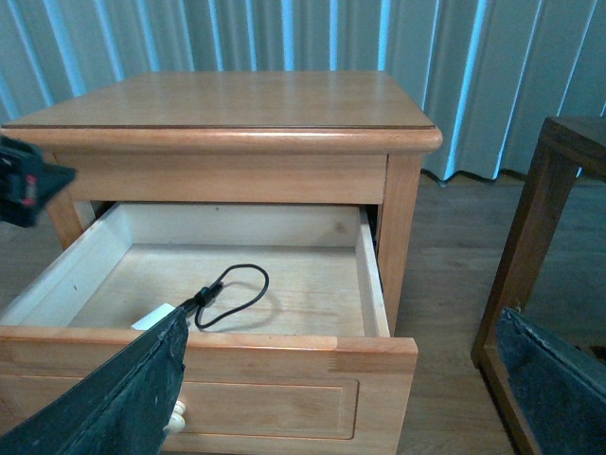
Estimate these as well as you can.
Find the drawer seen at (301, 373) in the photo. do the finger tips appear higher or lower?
The finger tips are higher in the photo.

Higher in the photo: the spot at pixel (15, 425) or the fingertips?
The fingertips are higher in the photo.

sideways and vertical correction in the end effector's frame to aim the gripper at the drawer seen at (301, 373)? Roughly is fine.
Go 1 cm left and 16 cm down.

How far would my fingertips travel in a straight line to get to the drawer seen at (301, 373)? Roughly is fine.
About 19 cm straight-line.

